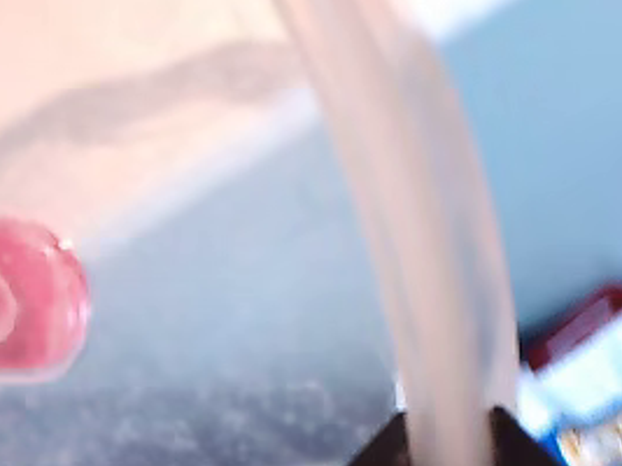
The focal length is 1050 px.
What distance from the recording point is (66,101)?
0.183 meters

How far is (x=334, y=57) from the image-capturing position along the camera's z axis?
17.3 cm

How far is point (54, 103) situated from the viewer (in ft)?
0.604

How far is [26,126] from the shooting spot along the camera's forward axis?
18.6 centimetres

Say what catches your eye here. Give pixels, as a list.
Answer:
- lid (5, 110)

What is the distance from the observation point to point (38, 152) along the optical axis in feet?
0.607
